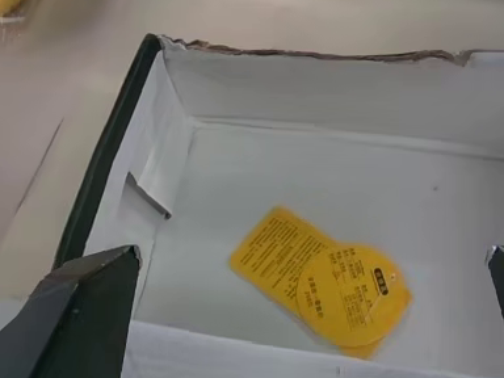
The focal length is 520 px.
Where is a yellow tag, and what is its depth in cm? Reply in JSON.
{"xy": [353, 295], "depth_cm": 21.1}
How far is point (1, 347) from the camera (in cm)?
6.6
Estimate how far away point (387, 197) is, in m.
0.231
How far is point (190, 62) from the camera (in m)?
0.228
